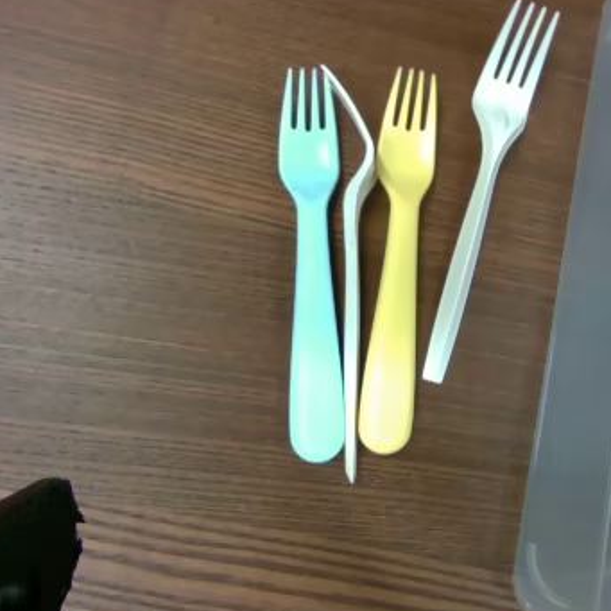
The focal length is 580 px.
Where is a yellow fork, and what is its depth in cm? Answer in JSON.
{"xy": [398, 264], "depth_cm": 24.1}
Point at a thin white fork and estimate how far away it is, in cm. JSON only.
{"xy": [353, 285], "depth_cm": 24.0}
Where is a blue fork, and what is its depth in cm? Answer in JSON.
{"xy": [312, 285], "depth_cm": 23.4}
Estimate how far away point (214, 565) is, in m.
0.222
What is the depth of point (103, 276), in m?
0.228
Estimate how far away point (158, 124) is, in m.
0.238
